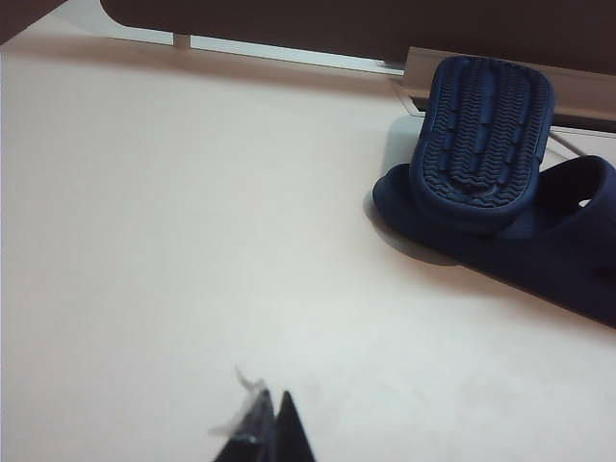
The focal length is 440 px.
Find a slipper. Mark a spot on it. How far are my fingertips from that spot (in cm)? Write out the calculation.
Where the fingertips would meet: pixel (273, 407), depth ≈ 9.5 cm
Slipper: pixel (479, 149), depth ≈ 34.7 cm
Forward = object depth - fingertip depth = 34.7 - 9.5 = 25.2 cm
Right of the fingertips ≈ 13.9 cm
Down from the fingertips ≈ -10.3 cm
Distance = sqrt(forward^2 + right^2 + down^2) = sqrt(25.2^2 + 13.9^2 + (-10.3)^2) = 30.6 cm
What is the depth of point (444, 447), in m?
0.213
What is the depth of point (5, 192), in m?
0.308
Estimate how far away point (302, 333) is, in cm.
25.4
